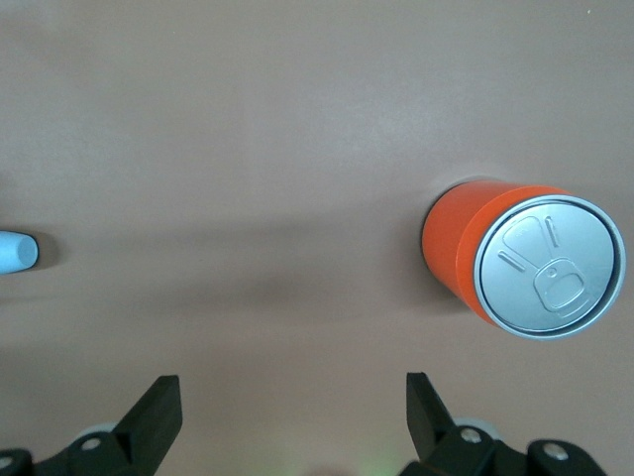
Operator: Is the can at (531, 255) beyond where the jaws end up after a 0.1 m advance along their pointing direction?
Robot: Yep.
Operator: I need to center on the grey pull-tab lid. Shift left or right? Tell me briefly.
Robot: Confirmed: right.
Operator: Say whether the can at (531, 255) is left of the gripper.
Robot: Nope.
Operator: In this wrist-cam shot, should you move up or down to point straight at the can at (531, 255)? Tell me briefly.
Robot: Direction: up.
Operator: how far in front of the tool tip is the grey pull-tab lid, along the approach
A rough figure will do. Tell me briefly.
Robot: 0.26 m.
